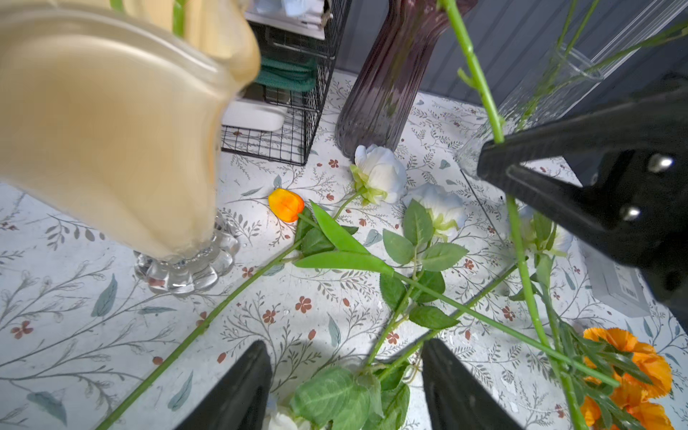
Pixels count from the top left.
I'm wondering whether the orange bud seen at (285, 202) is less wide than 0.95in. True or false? False
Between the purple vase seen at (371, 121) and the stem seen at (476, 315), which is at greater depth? The purple vase
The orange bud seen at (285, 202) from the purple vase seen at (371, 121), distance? Approximately 6.2in
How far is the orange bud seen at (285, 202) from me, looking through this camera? Approximately 11.6in
